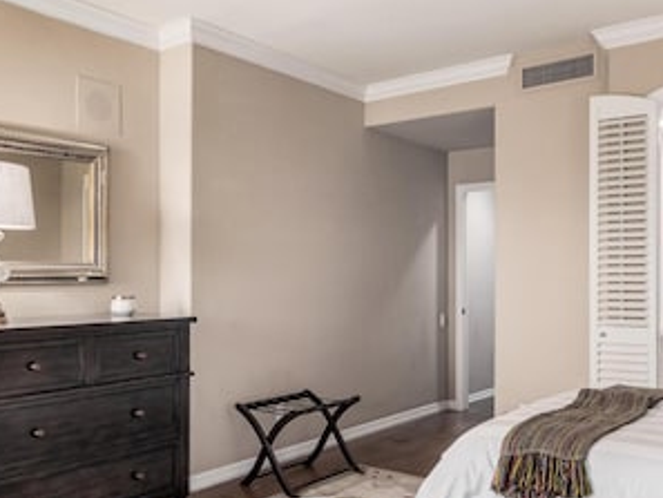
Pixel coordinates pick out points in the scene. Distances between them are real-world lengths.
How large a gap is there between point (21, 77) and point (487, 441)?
2.75 m

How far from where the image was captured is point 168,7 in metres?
3.81

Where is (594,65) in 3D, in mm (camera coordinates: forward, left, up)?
(4375, -1551, 1088)

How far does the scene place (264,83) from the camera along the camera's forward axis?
180 inches

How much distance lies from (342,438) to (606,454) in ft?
8.75

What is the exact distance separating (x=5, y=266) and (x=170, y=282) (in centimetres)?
119

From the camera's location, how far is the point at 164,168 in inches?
164

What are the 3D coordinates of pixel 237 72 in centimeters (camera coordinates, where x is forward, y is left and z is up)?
(439, 60, 110)

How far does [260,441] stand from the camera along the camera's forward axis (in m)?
4.33

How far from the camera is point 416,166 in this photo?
6160mm

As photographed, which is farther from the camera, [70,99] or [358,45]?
[358,45]

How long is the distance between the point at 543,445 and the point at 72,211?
2571 millimetres

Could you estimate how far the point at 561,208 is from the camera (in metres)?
4.51

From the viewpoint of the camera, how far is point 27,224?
115 inches

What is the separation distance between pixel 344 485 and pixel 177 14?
290 cm

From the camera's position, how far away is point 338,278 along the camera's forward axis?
5196mm

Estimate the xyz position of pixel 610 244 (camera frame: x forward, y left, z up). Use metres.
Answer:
(4.18, -1.57, 0.02)

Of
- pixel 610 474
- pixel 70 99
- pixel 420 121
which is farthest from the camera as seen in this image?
pixel 420 121

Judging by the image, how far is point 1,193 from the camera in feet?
9.24

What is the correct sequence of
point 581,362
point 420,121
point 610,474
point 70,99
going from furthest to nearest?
point 420,121 → point 581,362 → point 70,99 → point 610,474

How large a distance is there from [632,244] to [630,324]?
45 centimetres

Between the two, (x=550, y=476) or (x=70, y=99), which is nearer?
(x=550, y=476)

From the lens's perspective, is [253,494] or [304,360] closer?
[253,494]
